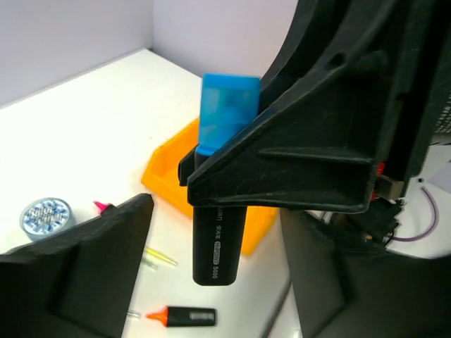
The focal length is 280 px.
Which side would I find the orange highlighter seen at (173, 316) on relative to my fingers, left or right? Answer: left
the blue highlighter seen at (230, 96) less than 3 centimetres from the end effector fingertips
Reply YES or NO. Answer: NO
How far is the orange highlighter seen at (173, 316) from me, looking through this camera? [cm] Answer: 38.8 centimetres
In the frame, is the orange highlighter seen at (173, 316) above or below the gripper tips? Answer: below
